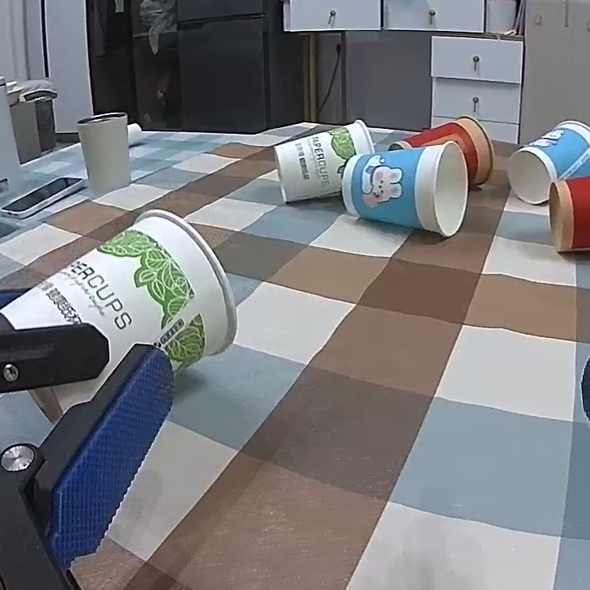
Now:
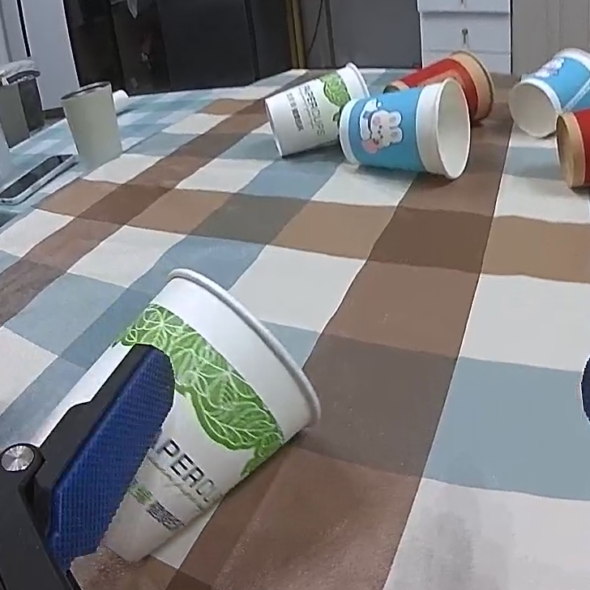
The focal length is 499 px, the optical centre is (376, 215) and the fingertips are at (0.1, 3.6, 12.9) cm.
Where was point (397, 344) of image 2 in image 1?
[377, 381]
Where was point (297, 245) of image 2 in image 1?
[292, 284]
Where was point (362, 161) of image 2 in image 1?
[362, 213]
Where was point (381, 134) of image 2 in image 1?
[382, 189]
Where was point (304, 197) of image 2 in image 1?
[303, 242]
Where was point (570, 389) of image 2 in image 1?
[539, 431]
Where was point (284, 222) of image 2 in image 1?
[281, 263]
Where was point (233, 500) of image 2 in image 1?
[206, 504]
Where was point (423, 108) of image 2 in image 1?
[423, 167]
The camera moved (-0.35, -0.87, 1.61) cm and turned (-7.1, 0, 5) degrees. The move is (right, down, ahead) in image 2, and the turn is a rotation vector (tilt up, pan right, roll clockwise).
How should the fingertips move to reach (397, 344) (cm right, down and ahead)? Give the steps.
Match in image 1: (377, 381)
Lens distortion: too large to triangulate
Depth ≈ 22.3 cm
Right of the camera = (x - centre x) · depth / focal length = (397 - 376) · 22.3 / 499 = 0.9 cm
Down from the camera = (y - centre y) · depth / focal length = (344 - 215) · 22.3 / 499 = 5.8 cm
Offset = (right, down, depth) - fingertips = (0.9, 5.8, 22.3) - (0.1, 3.6, 12.9) = (0.8, 2.2, 9.4) cm
Is that point where the fingertips would close? no
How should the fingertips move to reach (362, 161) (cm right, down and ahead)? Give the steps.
Match in image 1: (362, 213)
Lens distortion: small
Corrected for the turn = (362, 213) rotated by (7.1, 0, -5) degrees = (359, 152)
Shift in y = 152 - 161 = -9 px, too small to triangulate
Depth ≈ 38.7 cm
Right of the camera = (x - centre x) · depth / focal length = (362 - 376) · 38.7 / 499 = -1.1 cm
Down from the camera = (y - centre y) · depth / focal length = (161 - 215) · 38.7 / 499 = -4.2 cm
Offset = (right, down, depth) - fingertips = (-1.1, -4.2, 38.7) - (0.1, 3.6, 12.9) = (-1.2, -7.8, 25.8) cm
Is that point where the fingertips would close? no
